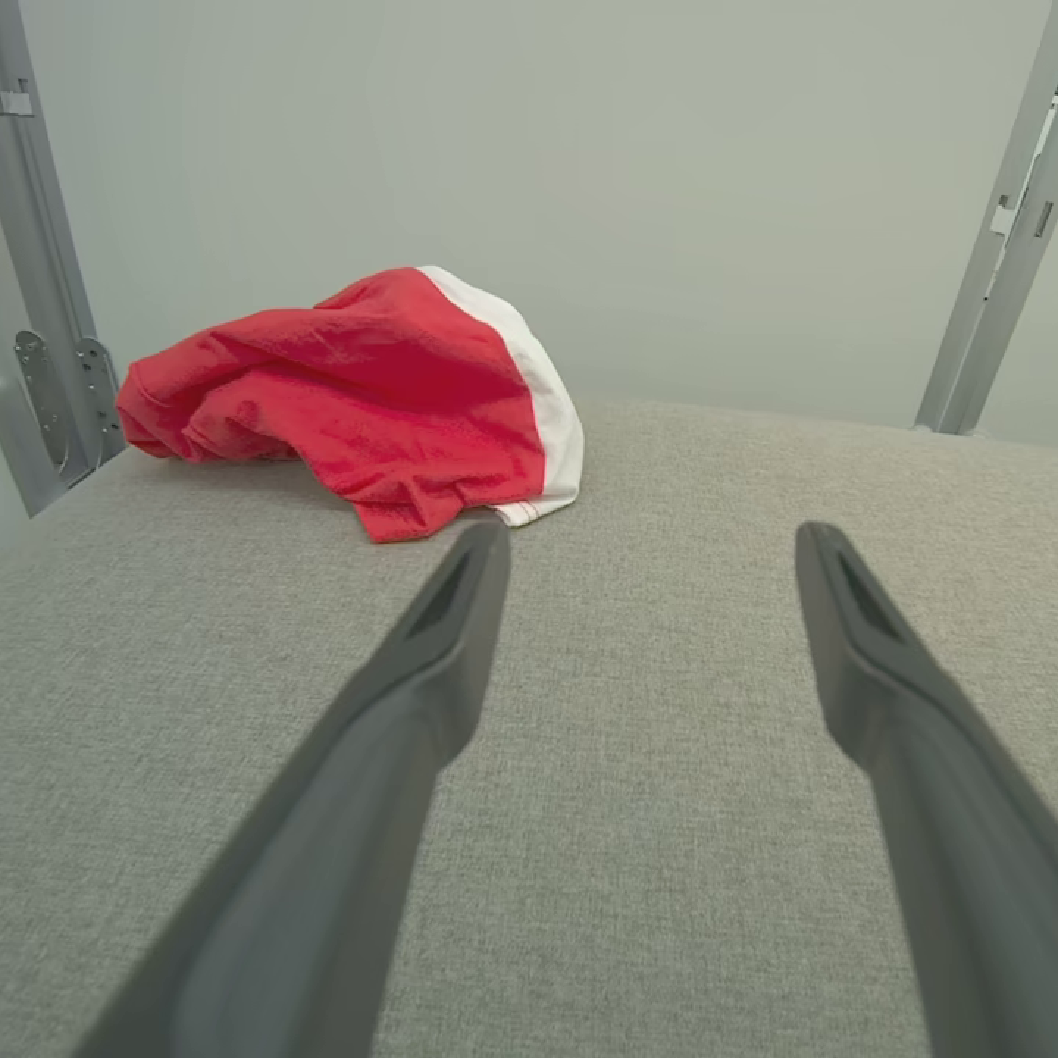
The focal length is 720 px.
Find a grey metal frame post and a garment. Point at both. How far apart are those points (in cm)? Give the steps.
Grey metal frame post: pixel (985, 318), depth ≈ 79.4 cm
Garment: pixel (390, 384), depth ≈ 35.7 cm
Offset in the image plane ≈ 53.8 cm
Depth offset = 79.4 - 35.7 = 43.7 cm
Straight-line distance = √(offset in the image plane² + depth offset²) = √(53.8² + 43.7²) = 69.3 cm
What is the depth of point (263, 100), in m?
0.686
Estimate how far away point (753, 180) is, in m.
0.721
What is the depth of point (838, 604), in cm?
8.7
